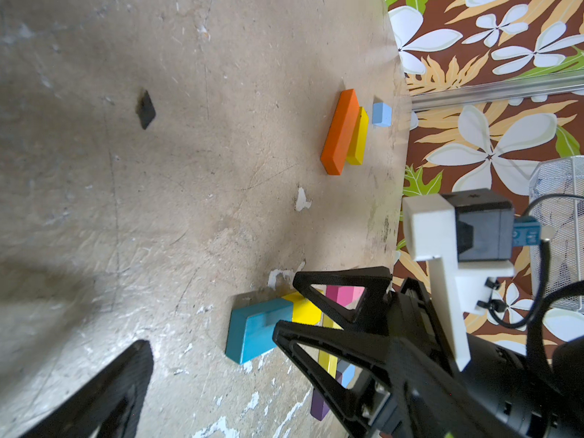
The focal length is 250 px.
Q: Can you tell if the surface at (x=156, y=271) is more than 7 centimeters away from the camera? Answer yes or no.
A: yes
Q: Which is farther away in this picture, the surface at (x=445, y=268) or the surface at (x=558, y=107)?
A: the surface at (x=558, y=107)
Q: Which of these is closer to the viewer: the surface at (x=3, y=154) or the surface at (x=340, y=154)?
A: the surface at (x=3, y=154)
Q: Depth ordering question: the surface at (x=6, y=267) in front of the surface at (x=224, y=168) relative to the camera? Answer yes or no.
A: yes
